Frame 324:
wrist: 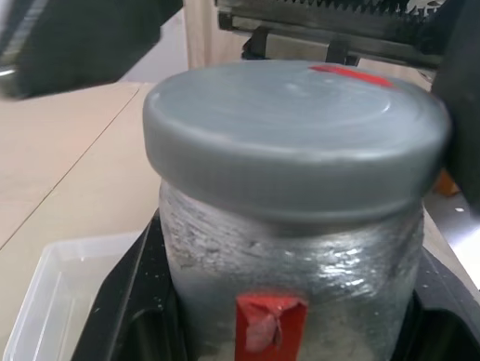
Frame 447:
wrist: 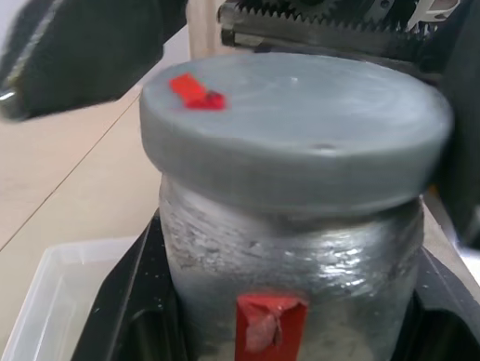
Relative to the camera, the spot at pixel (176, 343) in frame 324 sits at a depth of 6.4 centimetres.
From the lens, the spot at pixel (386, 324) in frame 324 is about 6.1 centimetres away.
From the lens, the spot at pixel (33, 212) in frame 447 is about 36.7 centimetres away.
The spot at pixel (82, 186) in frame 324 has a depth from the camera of 40.7 centimetres.
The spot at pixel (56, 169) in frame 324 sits 44.1 centimetres from the camera.
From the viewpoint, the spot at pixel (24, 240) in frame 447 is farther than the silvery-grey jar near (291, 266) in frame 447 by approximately 27.6 centimetres.
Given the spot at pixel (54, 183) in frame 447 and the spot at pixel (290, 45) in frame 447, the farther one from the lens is the spot at pixel (54, 183) in frame 447.
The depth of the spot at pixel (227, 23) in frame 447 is 11.2 centimetres.
